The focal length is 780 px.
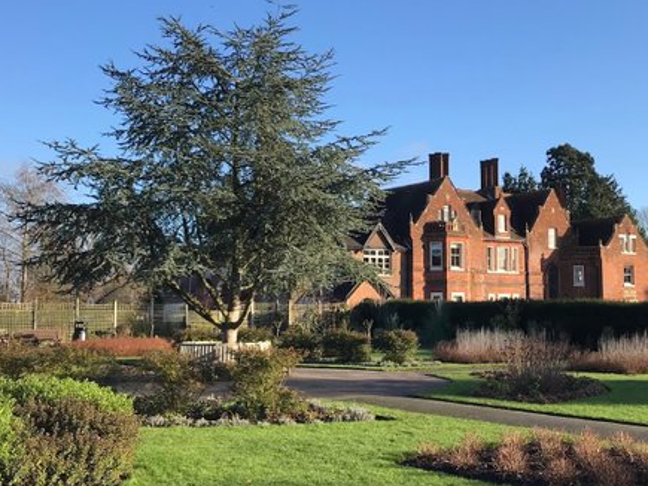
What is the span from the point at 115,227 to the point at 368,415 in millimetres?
10184

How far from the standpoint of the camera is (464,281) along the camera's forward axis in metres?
53.8

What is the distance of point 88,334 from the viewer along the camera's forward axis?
3621cm

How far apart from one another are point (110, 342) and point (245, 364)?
57.5 feet

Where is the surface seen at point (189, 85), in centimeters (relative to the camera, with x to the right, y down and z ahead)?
(-372, -438, 2210)

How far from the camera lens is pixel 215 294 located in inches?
888

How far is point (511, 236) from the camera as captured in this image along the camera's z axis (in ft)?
188

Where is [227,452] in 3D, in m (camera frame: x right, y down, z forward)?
(-1.16, 2.51, 9.38)

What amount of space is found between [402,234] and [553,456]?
4579 centimetres

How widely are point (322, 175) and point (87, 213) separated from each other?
20.5ft

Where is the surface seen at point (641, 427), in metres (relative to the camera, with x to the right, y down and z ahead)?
(5.30, 3.08, 12.62)

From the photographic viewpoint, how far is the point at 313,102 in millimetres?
22901

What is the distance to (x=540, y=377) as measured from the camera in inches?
662

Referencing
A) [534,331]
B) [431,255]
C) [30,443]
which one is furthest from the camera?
[431,255]

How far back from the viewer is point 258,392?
12683 millimetres

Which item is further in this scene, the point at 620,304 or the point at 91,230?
the point at 620,304

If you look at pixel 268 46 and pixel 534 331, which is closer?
pixel 268 46

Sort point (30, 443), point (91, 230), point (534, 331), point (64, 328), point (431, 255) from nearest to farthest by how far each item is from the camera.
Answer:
point (30, 443)
point (91, 230)
point (534, 331)
point (64, 328)
point (431, 255)

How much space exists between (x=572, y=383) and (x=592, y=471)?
9.88 metres

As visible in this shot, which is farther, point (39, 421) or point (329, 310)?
point (329, 310)

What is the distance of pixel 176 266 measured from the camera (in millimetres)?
20038

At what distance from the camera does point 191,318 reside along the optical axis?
41.1m

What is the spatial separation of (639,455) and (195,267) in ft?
47.0
